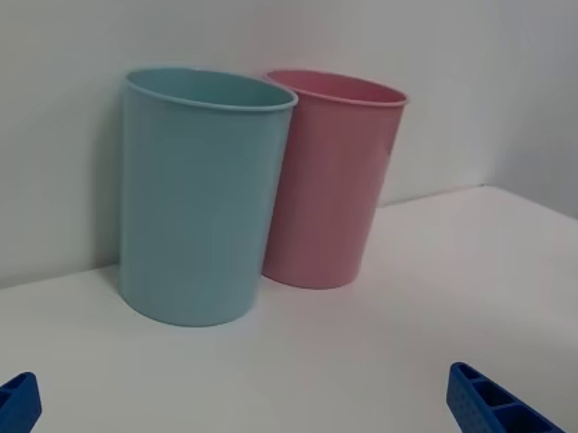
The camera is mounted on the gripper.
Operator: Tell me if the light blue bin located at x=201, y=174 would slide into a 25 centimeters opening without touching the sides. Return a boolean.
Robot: true
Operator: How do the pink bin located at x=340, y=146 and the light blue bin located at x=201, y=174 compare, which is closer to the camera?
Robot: From the camera's viewpoint, the closer of the pink bin located at x=340, y=146 and the light blue bin located at x=201, y=174 is the light blue bin.
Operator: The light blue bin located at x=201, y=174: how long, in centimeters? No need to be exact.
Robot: Taking its longest dimension, the light blue bin located at x=201, y=174 measures about 27 centimeters.
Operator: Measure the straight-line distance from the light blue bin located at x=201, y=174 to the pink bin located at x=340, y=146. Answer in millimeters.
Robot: Going straight from the light blue bin located at x=201, y=174 to the pink bin located at x=340, y=146 covers 167 millimeters.
